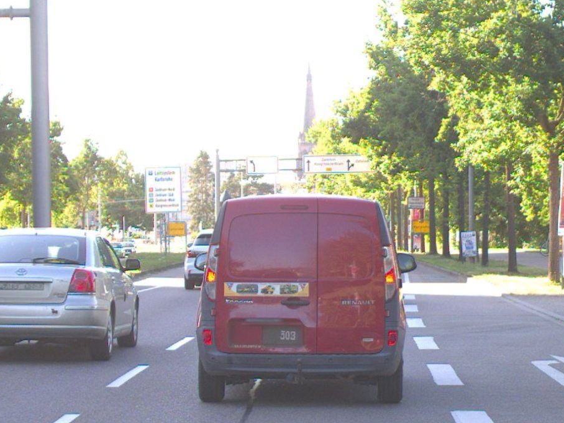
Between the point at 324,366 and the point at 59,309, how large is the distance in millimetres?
5859

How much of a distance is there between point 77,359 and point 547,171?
28208 millimetres

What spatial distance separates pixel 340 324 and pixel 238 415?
3.60 feet

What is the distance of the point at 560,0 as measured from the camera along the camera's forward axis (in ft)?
156

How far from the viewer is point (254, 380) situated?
17001mm

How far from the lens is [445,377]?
70.1 feet

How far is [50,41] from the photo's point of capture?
46923 millimetres

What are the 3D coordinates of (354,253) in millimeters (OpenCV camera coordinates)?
(582, 332, 17109)

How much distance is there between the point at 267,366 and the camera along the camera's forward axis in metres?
17.1

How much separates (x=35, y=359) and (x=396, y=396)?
7.66 meters

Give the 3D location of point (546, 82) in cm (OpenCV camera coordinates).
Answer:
(579, -282, 4653)

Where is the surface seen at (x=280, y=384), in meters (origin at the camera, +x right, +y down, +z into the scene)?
(-0.01, 1.44, 17.87)

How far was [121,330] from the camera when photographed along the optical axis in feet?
76.3

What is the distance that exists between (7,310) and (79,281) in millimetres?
795

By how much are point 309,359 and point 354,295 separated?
0.62m

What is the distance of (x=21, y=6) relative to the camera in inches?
1854

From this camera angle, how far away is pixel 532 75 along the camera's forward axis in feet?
155

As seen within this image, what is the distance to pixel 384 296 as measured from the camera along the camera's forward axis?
674 inches
